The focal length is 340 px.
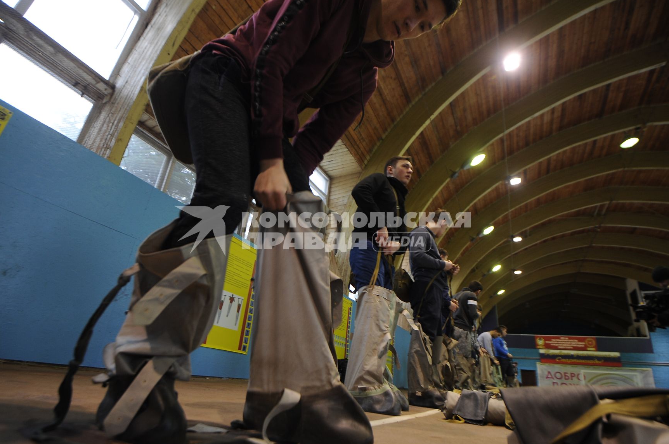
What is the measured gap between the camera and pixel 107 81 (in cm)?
374

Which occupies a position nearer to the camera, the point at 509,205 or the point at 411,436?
the point at 411,436

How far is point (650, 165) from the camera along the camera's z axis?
10259mm

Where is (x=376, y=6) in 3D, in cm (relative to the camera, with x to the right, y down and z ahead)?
(14, -70, 113)

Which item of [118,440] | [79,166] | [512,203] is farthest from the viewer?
[512,203]

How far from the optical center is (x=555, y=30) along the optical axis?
6.46 m

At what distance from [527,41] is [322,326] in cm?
723

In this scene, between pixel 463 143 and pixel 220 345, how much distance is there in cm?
737

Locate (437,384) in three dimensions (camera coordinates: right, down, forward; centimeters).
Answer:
(96, 153, 316)

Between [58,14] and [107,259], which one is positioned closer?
[107,259]

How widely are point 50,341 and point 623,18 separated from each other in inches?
387

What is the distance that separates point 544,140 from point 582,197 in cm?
456

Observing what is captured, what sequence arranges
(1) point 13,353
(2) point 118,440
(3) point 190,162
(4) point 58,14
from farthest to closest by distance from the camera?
(4) point 58,14 > (1) point 13,353 > (3) point 190,162 > (2) point 118,440

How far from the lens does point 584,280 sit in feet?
67.0

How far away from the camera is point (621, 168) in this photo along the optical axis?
10474 mm

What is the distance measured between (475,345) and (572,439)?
485cm

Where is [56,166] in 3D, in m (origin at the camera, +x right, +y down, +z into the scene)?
(-1.57, -0.31, 1.87)

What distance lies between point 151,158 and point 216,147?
4.27 meters

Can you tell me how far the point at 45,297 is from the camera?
1.76 meters

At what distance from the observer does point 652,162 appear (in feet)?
33.7

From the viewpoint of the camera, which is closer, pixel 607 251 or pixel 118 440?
pixel 118 440

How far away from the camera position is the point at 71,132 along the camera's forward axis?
3.53 meters

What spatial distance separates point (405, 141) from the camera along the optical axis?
6.94 metres
